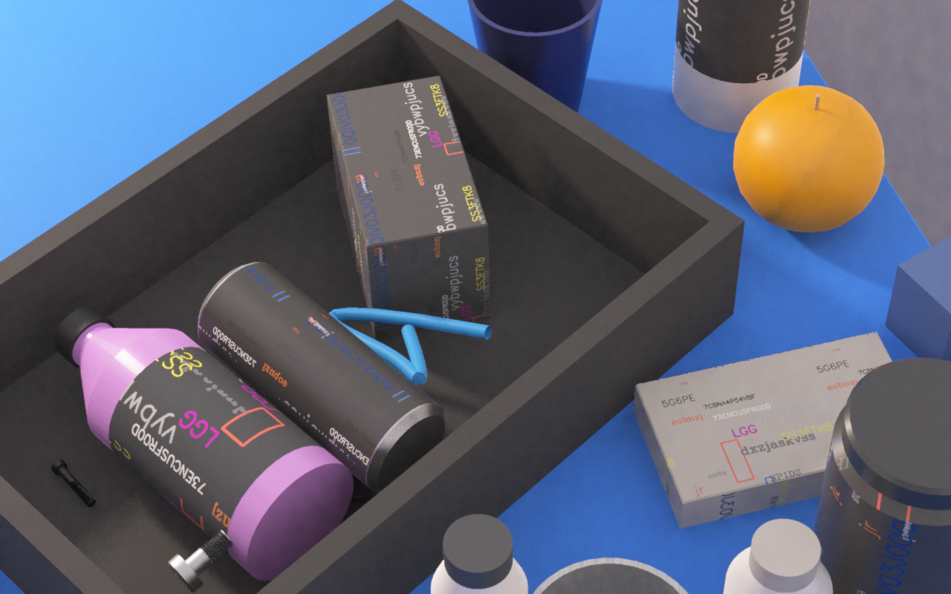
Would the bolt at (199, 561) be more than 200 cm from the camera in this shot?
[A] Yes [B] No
B
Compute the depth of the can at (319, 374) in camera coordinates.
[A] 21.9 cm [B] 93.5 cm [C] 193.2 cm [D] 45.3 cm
B
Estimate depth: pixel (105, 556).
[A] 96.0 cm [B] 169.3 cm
A
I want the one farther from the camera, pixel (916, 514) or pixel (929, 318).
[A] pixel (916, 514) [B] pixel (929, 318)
B
